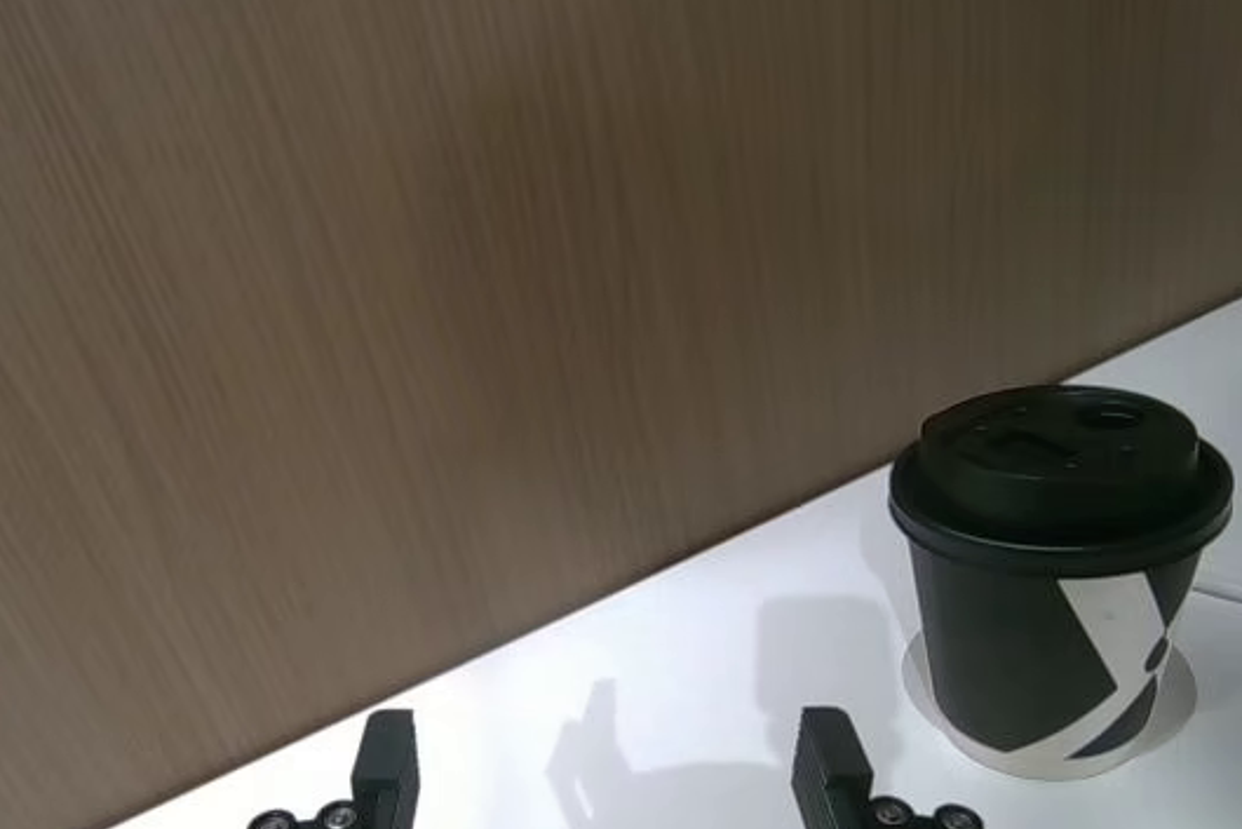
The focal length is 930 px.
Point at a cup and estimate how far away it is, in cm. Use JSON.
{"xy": [1057, 510], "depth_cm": 23.0}
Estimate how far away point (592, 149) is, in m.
0.350
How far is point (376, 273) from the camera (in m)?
0.332
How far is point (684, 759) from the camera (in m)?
0.311
